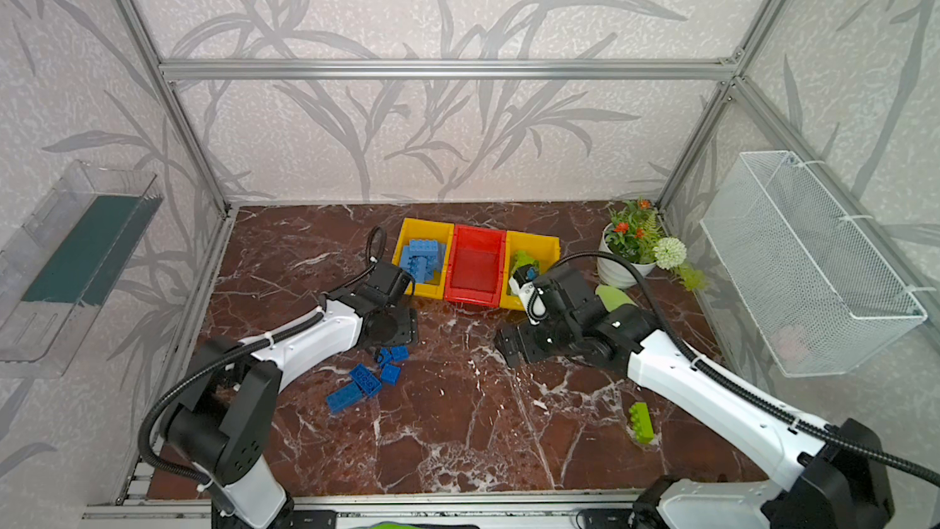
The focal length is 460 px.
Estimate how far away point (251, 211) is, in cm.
122.3
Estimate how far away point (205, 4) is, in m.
0.87
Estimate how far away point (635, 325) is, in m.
0.57
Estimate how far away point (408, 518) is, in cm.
77.4
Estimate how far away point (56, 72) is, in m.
0.72
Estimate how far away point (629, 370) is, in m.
0.55
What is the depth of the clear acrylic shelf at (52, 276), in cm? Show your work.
Edge pixels: (5, 241), (98, 312)
Real size ≈ 16.7 cm
Size in pixels = sqrt((98 - 5)^2 + (312 - 241)^2) = 117 px
Depth = focal length * real size / size in pixels = 460 * 16.7 / 117 = 65.7 cm
